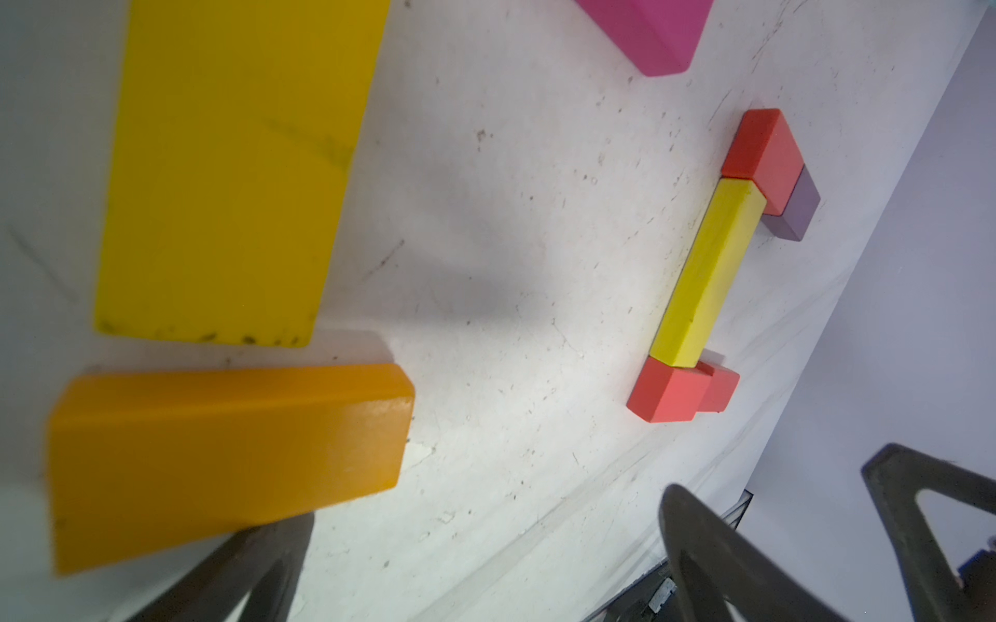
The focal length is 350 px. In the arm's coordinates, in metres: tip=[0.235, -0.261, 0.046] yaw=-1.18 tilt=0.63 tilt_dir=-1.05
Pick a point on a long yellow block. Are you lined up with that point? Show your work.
Long yellow block: pixel (237, 161)
Where the gripper would land if it went straight down: (437, 436)
Error right in the image: about -0.037 m
Error up in the image: about 0.082 m
Image right, in the arm's axes = (cos(yaw), sin(yaw)) = (cos(-1.18), sin(-1.18)) = (0.381, -0.925)
Image up, in the arm's axes = (-sin(yaw), cos(yaw)) = (0.925, 0.381)
Move = error right * image right + error up * image up = -0.037 * (0.381, -0.925) + 0.082 * (0.925, 0.381) = (0.062, 0.065) m
Goal = tip + move = (0.235, -0.261) + (0.062, 0.065) = (0.297, -0.196) m
Distance to move = sqrt(0.062^2 + 0.065^2) = 0.090 m
Lined up (within 0.02 m)? 0.090 >= 0.02, so no
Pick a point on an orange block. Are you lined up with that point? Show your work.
Orange block: pixel (226, 458)
Where the gripper would land if it went straight down: (437, 436)
Error right in the image: about -0.051 m
Error up in the image: about 0.033 m (as if seen from straight overhead; perspective puts the point's pixel below the landing spot)
Image right, in the arm's axes = (cos(yaw), sin(yaw)) = (cos(-1.18), sin(-1.18)) = (0.381, -0.925)
Image up, in the arm's axes = (-sin(yaw), cos(yaw)) = (0.925, 0.381)
Move = error right * image right + error up * image up = -0.051 * (0.381, -0.925) + 0.033 * (0.925, 0.381) = (0.011, 0.060) m
Goal = tip + move = (0.235, -0.261) + (0.011, 0.060) = (0.246, -0.201) m
Distance to move = sqrt(0.011^2 + 0.060^2) = 0.061 m
Lined up (within 0.02 m)? 0.061 >= 0.02, so no
